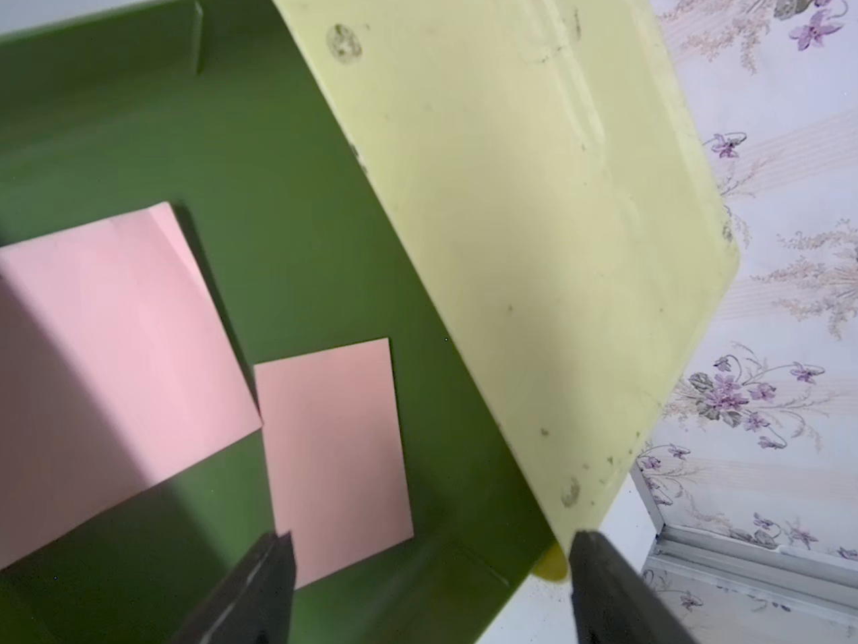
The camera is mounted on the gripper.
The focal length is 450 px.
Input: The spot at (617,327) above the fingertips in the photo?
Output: Yes
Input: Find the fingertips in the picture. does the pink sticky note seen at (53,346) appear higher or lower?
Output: Higher
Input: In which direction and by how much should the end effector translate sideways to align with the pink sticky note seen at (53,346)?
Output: Left by 4.3in
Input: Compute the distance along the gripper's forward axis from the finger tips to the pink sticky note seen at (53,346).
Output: 1.9in
